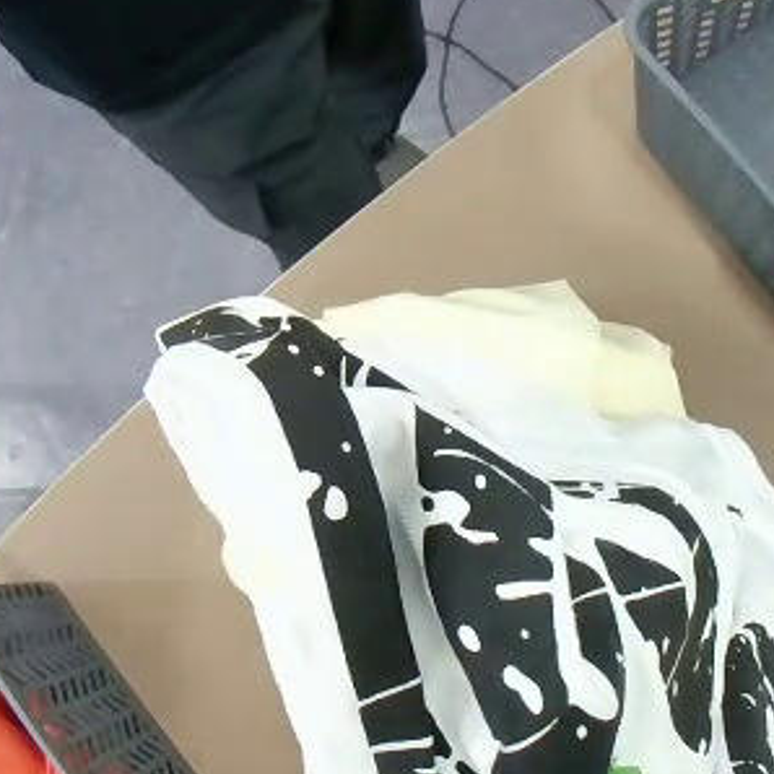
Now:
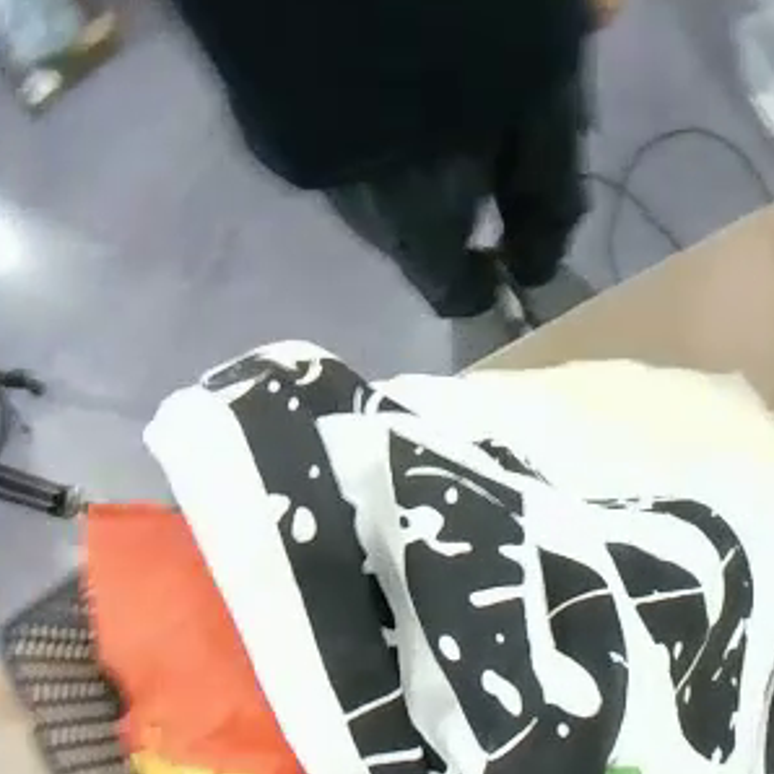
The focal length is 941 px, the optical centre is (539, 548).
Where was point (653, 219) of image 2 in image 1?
[489, 68]
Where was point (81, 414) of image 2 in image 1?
out of view
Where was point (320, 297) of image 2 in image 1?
[137, 224]
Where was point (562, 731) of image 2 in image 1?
moved
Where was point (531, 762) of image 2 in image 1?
moved
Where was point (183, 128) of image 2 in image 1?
out of view
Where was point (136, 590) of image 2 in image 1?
out of view
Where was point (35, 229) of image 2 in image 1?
out of view
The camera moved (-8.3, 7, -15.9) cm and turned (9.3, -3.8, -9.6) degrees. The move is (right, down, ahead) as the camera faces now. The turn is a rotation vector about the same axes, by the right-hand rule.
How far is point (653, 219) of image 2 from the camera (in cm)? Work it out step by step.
Same point in image 1: (489, 68)
Lens distortion: too large to triangulate
Depth by eye ≈ 162.4 cm
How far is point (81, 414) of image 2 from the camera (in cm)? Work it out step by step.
Same point in image 1: out of view, so can't triangulate
Depth by eye ≈ 169.4 cm
